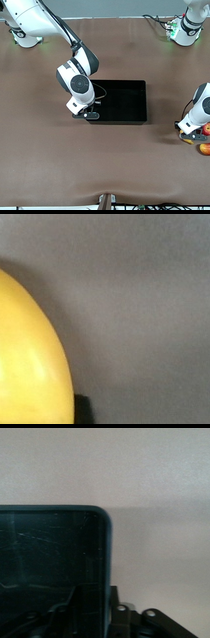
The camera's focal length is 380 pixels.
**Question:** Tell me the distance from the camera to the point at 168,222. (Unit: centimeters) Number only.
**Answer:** 15.0

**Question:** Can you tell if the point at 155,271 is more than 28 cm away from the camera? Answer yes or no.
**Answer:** No

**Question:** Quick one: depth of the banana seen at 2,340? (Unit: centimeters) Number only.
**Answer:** 12.0

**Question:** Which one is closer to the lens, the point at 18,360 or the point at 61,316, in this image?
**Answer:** point at 18,360

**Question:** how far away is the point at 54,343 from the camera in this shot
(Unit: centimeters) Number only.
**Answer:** 13.2

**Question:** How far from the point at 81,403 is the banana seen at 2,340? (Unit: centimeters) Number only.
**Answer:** 5.0

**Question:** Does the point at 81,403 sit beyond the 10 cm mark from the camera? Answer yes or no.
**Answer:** Yes

